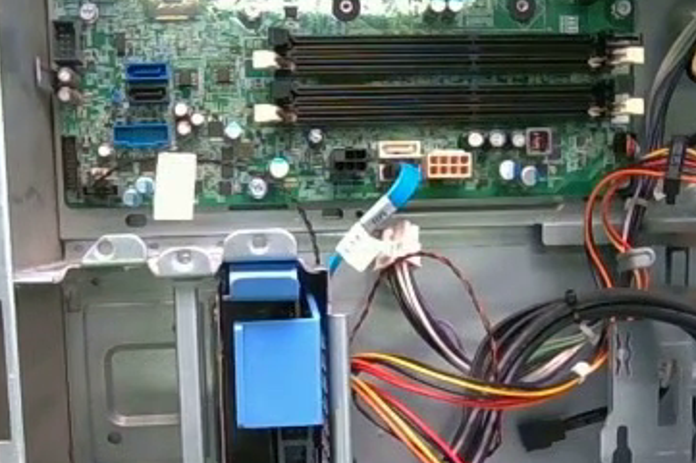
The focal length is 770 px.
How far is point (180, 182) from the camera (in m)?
0.26
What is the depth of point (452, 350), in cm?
30.9
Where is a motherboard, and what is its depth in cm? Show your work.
Position in the image: (284, 6)
Opposite edges: (53, 17), (634, 8)
Span in the image = √((634 − 53)² + (17 − 8)²) = 581 px
Physical span ≈ 24.1 cm
Depth = focal length × physical span ÷ span in the image = 770 × 24.1 ÷ 581 = 31.9 cm
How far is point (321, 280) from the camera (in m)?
0.19
